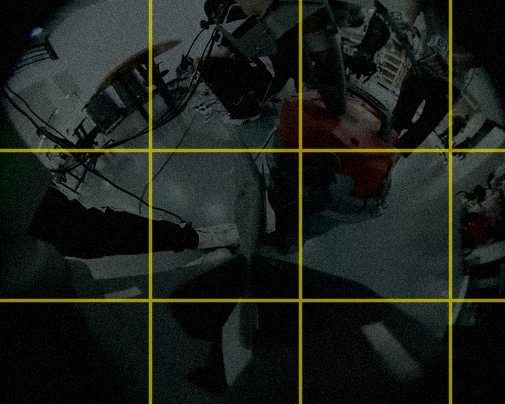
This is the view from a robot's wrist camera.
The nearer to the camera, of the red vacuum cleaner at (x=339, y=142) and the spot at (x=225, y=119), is the red vacuum cleaner at (x=339, y=142).
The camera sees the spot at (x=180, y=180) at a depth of 0.638 m.
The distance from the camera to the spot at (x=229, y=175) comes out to 0.615 m.
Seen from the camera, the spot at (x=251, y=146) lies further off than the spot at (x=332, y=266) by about 0.271 m.
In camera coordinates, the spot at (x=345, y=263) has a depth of 0.404 m.
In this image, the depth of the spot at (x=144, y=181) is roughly 0.676 m.
